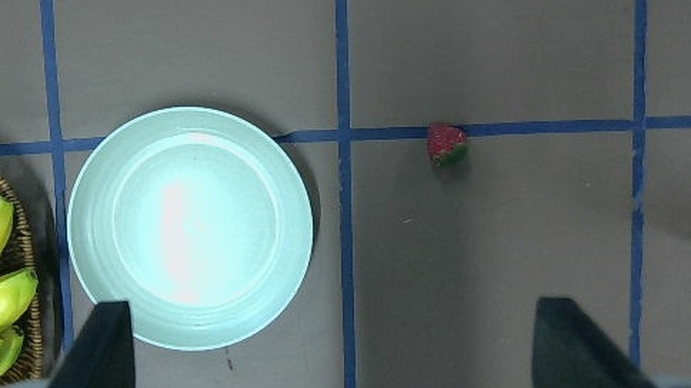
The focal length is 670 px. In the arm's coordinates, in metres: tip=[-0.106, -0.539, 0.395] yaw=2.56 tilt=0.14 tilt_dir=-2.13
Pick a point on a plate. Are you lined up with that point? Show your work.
Plate: at (192, 224)
Going straight down, the gripper lands at: (311, 167)
Error right in the image: about -0.100 m
Error up in the image: about -0.047 m
Image right, in the arm's axes = (cos(yaw), sin(yaw)) = (cos(2.56), sin(2.56)) = (-0.836, 0.549)
Image up, in the arm's axes = (-sin(yaw), cos(yaw)) = (-0.549, -0.836)
Move = error right * image right + error up * image up = -0.100 * (-0.836, 0.549) + (-0.047) * (-0.549, -0.836) = (0.109, -0.016) m
New position = tip + move = (-0.106, -0.539) + (0.109, -0.016) = (0.003, -0.555) m
Length of the move = sqrt(0.109^2 + (-0.016)^2) = 0.110 m
Lined up (within 0.02 m)? 0.110 >= 0.02, so no
